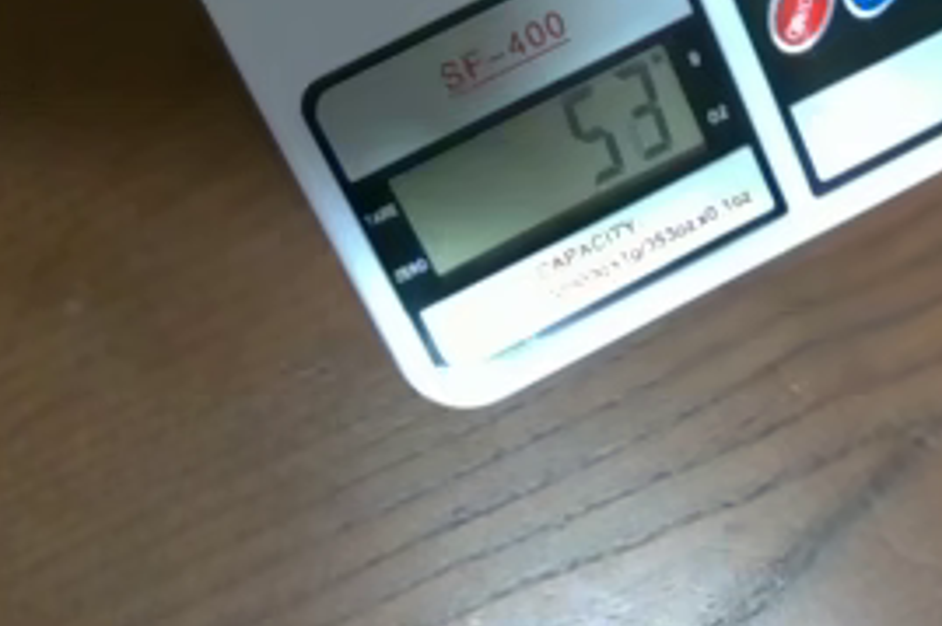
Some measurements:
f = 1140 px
Q: Any idea how wide the display at (611, 131) is? (Unit: mm)
A: It's about 18 millimetres across.
Q: What is the longest dimension of the display at (611, 131)? (Unit: mm)
A: Roughly 51 millimetres.
